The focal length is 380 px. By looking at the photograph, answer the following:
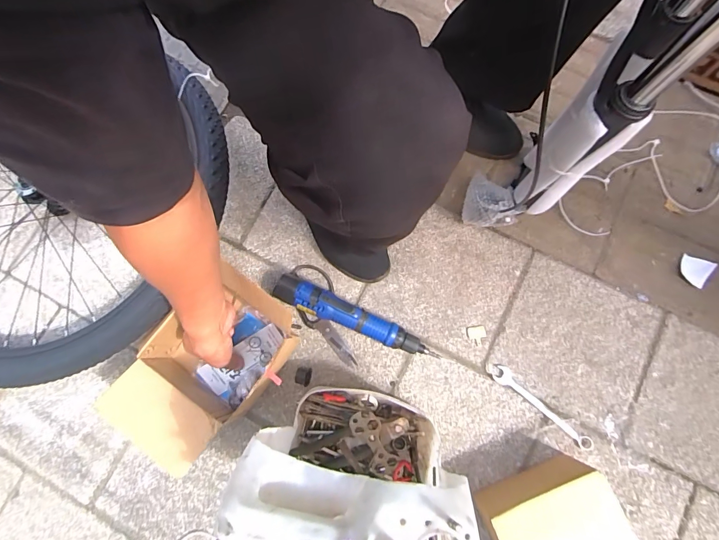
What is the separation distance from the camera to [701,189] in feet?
2.356

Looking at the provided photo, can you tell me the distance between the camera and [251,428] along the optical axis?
0.653 m

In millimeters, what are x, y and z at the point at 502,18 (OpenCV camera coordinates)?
(199, -350, 525)

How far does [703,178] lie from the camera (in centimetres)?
72.8

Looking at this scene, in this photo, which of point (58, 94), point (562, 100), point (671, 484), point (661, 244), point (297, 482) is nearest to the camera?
point (58, 94)

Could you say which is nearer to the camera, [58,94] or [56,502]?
[58,94]

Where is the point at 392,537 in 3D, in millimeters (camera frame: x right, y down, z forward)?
(28, 228, 321)

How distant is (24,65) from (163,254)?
212 mm

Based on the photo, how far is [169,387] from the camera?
565 millimetres

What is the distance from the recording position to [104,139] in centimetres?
22.4

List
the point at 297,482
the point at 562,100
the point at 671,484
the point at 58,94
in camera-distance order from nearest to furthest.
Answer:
1. the point at 58,94
2. the point at 297,482
3. the point at 671,484
4. the point at 562,100

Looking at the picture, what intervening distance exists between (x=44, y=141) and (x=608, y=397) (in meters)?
0.795

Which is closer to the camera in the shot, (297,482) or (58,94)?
(58,94)

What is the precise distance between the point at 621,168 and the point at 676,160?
10.7 cm

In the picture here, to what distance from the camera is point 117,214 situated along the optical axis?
12.02 inches

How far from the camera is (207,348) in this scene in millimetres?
533

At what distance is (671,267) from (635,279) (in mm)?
77

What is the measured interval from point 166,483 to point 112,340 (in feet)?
0.842

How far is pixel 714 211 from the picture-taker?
70.9 cm

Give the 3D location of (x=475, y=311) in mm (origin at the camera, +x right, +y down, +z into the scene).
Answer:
(210, 76, 685)

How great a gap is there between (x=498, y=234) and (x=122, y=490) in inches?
31.20

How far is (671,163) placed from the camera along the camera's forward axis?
2.414ft

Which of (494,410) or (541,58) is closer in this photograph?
(541,58)
